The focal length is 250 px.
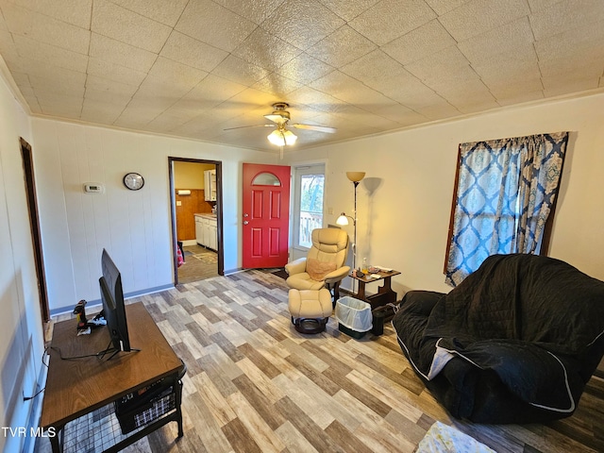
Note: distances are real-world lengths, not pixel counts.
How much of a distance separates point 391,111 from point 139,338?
2800 mm

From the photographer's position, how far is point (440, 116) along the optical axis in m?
2.60

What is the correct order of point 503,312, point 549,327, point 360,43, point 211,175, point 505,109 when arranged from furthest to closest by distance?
point 211,175 > point 505,109 > point 503,312 > point 549,327 > point 360,43

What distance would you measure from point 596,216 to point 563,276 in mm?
674

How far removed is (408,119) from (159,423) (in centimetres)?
328

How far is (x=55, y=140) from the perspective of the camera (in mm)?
2830

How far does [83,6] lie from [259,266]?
4051mm

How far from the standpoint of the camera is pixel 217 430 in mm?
1586

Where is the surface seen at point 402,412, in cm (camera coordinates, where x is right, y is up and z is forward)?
(69, -128, 172)

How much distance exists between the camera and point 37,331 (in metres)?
2.08

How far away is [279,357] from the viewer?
229cm

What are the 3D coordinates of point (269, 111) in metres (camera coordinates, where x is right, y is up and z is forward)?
(-0.33, 1.15, 2.52)

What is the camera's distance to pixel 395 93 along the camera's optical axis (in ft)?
6.61

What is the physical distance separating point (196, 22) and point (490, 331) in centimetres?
277

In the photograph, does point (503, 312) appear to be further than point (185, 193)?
No

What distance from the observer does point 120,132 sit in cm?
323

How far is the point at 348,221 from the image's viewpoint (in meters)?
3.82

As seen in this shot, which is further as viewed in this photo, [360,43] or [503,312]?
[503,312]

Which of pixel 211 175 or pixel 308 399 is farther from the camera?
pixel 211 175

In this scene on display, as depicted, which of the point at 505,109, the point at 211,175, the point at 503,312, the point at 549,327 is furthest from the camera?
the point at 211,175

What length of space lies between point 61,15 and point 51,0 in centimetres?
11

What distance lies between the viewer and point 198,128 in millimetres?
3244

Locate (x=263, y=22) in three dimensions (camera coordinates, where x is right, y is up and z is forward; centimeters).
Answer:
(-18, 97, 120)
